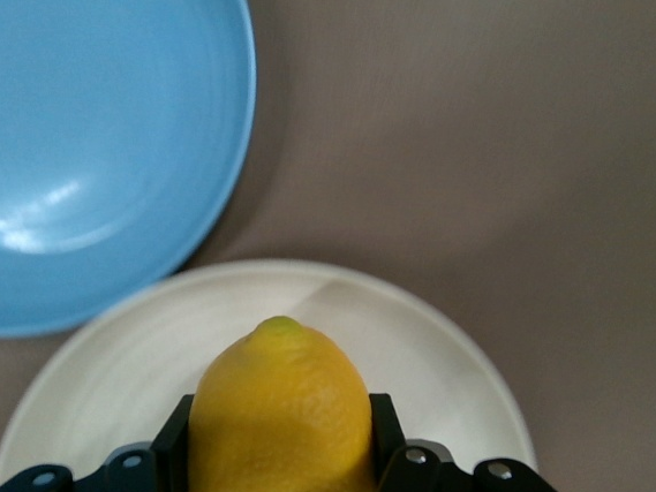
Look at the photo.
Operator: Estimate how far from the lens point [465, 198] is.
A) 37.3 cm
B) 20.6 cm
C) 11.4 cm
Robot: B
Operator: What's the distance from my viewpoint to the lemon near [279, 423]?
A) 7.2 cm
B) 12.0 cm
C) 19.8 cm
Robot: B
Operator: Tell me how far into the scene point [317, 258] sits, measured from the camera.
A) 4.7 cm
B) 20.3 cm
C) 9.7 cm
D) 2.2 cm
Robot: B
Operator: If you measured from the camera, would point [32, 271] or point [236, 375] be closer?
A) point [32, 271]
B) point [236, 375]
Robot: B
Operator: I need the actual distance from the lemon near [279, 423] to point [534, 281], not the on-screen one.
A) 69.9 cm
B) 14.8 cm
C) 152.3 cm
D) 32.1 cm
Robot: B
